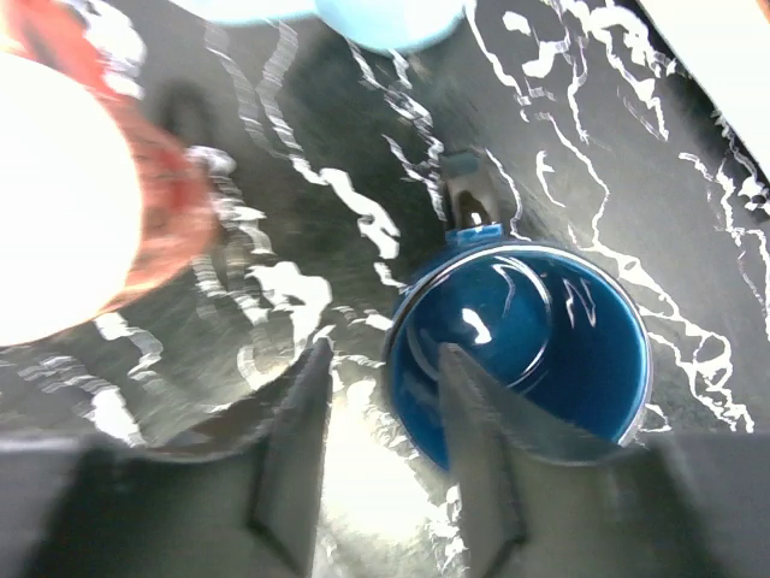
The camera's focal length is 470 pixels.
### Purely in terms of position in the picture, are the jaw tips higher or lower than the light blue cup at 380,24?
The jaw tips are lower in the picture.

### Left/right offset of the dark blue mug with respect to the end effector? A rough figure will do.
That's 73 mm right.

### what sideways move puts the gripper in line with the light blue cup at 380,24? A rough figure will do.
It's 2 mm left.

